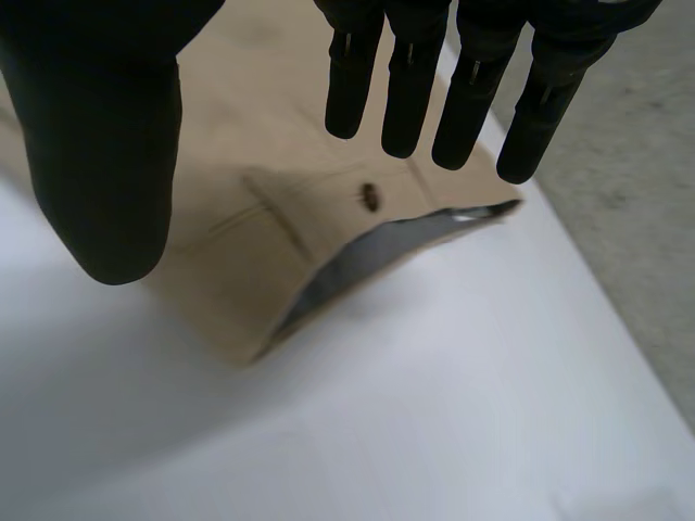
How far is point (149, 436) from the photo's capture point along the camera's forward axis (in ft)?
0.460

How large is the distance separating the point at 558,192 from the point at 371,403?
52.4 centimetres

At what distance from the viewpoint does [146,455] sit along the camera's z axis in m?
0.137

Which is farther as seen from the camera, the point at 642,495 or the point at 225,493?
the point at 642,495

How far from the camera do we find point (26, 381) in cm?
12.9

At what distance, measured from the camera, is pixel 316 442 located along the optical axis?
0.178 metres

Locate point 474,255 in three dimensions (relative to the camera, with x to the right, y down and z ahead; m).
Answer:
(0.108, -0.001, 0.355)

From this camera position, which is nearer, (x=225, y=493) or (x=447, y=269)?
(x=225, y=493)

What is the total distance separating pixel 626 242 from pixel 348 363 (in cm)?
51.2

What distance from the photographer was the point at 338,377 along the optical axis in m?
0.202

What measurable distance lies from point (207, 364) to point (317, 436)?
5.6cm

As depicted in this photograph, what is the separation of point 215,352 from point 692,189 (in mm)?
590

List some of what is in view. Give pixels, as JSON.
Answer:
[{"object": "button", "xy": [369, 195]}]

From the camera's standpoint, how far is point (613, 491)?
0.312 metres

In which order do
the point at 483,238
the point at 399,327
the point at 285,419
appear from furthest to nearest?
the point at 483,238, the point at 399,327, the point at 285,419

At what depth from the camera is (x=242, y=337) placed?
179 millimetres

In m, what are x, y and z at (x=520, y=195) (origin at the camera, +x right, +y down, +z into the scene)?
(0.215, -0.074, 0.519)

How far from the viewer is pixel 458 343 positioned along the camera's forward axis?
27.7 centimetres
